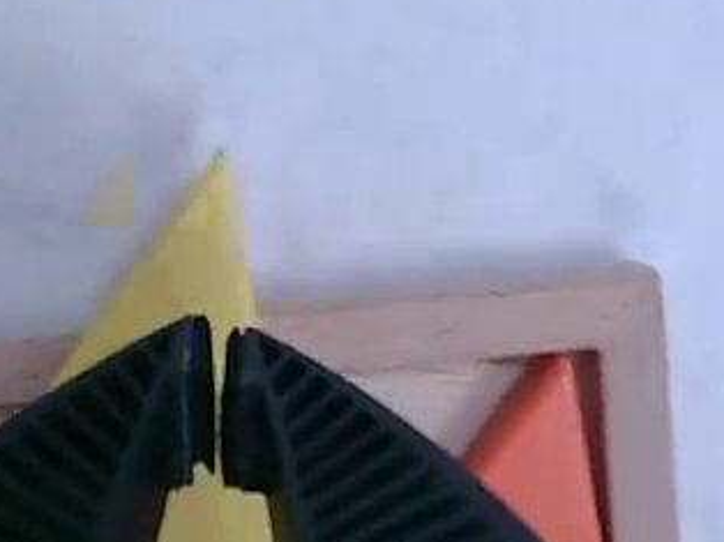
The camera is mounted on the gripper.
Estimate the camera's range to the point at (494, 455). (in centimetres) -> ~15.9 cm
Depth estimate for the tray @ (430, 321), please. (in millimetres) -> ~155 mm
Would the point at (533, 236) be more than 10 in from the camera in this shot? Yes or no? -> no
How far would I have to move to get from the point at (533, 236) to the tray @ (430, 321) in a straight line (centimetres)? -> ~2.0 cm
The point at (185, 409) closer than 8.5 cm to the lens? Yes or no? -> no
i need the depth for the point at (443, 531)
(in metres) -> ~0.093 m
